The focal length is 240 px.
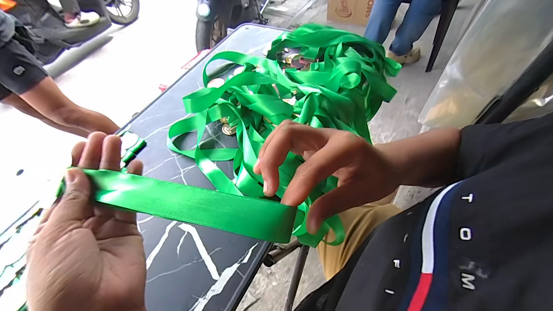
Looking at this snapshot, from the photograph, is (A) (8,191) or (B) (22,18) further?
(B) (22,18)

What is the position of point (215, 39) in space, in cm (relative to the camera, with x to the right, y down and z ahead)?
(-48.4, -91.4, 186.8)

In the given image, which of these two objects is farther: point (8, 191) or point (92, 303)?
point (8, 191)

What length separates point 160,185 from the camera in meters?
0.181

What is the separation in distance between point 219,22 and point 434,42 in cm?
146.4

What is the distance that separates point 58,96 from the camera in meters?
0.990

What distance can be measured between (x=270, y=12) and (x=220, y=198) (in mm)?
2586

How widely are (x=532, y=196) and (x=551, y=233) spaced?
26 mm

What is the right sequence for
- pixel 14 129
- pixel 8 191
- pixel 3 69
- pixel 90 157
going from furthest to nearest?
pixel 14 129
pixel 8 191
pixel 3 69
pixel 90 157

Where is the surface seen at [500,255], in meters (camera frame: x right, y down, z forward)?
(0.163, 0.073, 0.173)

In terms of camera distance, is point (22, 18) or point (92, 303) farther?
point (22, 18)

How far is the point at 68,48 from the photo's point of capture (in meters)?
1.964

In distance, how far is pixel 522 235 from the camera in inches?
6.52

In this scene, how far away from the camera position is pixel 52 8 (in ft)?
5.984

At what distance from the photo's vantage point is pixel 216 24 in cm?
177.7

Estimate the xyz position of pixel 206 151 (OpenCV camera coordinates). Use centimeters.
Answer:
(-12.7, -0.7, 42.8)

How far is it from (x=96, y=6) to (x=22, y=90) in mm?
1632

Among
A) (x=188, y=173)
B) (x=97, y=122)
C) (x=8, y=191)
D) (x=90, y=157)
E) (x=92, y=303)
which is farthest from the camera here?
(x=8, y=191)

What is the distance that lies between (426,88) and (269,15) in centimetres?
163.9

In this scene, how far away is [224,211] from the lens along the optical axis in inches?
6.46

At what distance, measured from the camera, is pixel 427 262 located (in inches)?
8.18

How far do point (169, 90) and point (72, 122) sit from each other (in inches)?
31.76

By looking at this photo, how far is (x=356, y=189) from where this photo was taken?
0.626 ft
